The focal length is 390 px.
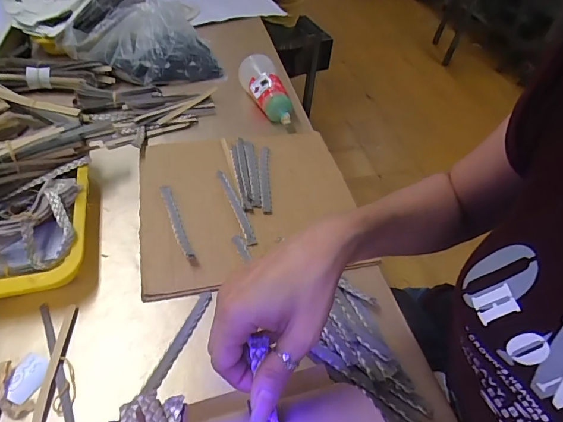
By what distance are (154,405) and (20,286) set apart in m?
0.225

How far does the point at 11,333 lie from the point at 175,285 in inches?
6.75

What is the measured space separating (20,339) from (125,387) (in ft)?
0.409

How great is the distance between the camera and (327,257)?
0.853 feet

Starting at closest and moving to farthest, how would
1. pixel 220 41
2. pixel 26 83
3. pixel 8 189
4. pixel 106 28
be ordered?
1. pixel 8 189
2. pixel 26 83
3. pixel 106 28
4. pixel 220 41

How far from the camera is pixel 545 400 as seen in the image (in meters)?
0.235

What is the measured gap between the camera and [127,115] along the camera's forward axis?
0.617 meters

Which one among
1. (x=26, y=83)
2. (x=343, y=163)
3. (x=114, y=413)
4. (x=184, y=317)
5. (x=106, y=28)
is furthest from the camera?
(x=343, y=163)

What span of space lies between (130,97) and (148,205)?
23.0 cm

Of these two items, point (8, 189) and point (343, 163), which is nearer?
point (8, 189)

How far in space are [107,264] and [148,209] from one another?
0.095 m

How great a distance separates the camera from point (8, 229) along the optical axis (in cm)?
41.7

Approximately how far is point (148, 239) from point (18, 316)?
159 mm

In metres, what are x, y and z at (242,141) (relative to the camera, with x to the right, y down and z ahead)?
(-0.061, -0.109, 0.605)

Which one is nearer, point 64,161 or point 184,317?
point 184,317

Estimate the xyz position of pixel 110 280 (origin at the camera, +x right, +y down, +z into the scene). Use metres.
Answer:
(-0.196, 0.080, 0.432)

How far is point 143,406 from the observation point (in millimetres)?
251

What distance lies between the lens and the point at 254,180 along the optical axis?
54.5 cm

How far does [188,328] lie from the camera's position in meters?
0.401

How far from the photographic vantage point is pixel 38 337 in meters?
0.380

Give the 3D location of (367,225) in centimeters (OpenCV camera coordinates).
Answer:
(6.4, 1.1, 29.4)

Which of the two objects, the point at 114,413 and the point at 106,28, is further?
the point at 106,28

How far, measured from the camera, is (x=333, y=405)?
0.899 ft
